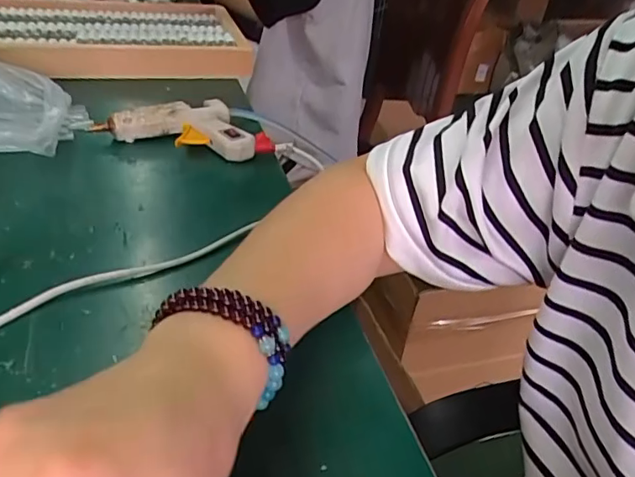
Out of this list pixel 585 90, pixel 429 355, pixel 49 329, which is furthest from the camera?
pixel 429 355

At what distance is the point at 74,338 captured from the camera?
0.292 meters

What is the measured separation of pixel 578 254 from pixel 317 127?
861 millimetres

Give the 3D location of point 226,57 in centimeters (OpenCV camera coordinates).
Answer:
(-12.0, -23.8, 68.3)

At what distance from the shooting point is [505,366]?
0.985 m

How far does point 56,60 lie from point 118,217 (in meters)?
0.339

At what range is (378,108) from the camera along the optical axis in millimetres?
1479

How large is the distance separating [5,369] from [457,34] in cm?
102.1

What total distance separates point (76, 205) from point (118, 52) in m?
0.312

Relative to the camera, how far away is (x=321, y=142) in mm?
1109

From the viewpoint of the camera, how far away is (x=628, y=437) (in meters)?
0.236

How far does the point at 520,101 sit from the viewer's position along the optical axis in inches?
10.59

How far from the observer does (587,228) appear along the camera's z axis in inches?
9.58

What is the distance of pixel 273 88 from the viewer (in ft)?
3.332

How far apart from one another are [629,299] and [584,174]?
0.201 ft

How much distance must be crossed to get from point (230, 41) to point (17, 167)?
0.342 metres

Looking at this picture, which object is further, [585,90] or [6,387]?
[6,387]

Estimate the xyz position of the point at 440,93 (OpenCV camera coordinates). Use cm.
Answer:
(27.4, -32.3, 115.5)

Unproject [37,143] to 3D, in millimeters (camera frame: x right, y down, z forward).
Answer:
(-239, -81, 442)

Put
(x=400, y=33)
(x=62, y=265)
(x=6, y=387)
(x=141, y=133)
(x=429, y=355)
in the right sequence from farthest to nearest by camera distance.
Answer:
(x=400, y=33) > (x=429, y=355) > (x=141, y=133) > (x=62, y=265) > (x=6, y=387)

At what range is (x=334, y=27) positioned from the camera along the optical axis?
98.7 cm

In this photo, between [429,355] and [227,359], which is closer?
[227,359]

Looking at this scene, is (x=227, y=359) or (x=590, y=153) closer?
(x=227, y=359)
